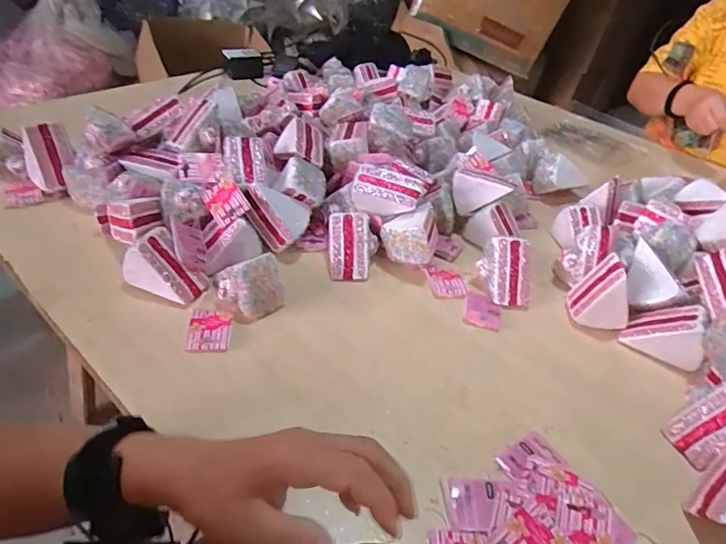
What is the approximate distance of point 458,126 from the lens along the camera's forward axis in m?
0.879

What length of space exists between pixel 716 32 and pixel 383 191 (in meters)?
0.974

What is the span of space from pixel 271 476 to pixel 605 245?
526 mm

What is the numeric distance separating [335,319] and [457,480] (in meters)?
0.215

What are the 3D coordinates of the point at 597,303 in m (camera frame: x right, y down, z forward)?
(0.279, 0.037, 0.573)

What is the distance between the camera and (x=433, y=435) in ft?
1.526

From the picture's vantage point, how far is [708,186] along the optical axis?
0.764 meters

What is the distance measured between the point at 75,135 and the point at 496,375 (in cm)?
57.3

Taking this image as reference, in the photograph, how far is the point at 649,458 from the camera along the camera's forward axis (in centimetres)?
47.9

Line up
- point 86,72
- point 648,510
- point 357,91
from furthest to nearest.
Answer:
point 86,72 > point 357,91 > point 648,510

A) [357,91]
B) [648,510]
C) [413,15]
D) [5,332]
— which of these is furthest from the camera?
[413,15]

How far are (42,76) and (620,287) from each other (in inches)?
63.17

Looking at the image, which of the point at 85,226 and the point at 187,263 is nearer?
the point at 187,263

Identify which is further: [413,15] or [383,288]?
[413,15]

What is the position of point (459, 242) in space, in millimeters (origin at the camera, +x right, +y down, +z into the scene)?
(138, -41, 684)

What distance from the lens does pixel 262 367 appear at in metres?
0.490

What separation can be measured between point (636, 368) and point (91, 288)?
2.061 ft

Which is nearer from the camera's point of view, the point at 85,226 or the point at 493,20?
the point at 85,226

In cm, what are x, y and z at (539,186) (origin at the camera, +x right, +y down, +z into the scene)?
(29.6, -14.4, 81.0)

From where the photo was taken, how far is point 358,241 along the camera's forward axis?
0.594 metres

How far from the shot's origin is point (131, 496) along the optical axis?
27.5 centimetres

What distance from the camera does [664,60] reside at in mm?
1120

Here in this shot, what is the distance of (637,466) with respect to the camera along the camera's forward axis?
1.552 ft
